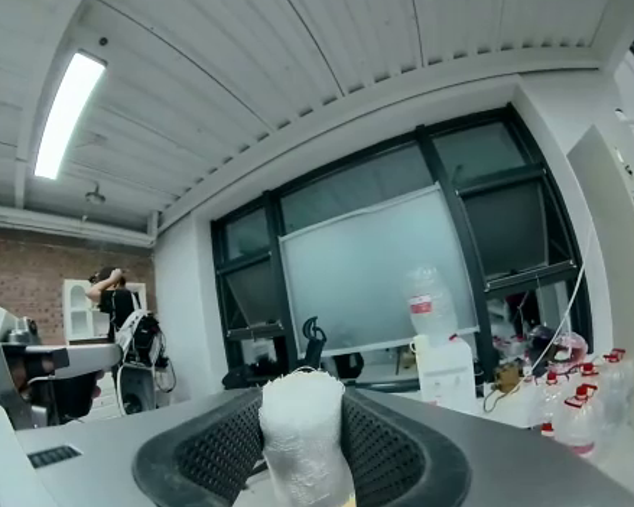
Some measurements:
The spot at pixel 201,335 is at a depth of 2.12 m.
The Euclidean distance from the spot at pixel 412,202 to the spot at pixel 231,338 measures 2.32 m.
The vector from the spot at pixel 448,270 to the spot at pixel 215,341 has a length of 2.41 m.
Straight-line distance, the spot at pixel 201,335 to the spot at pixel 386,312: 1.95 m.
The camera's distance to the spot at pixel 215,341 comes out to 2.17 m.
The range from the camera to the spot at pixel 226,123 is 1.71 m.
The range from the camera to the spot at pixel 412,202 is 1.79 m.
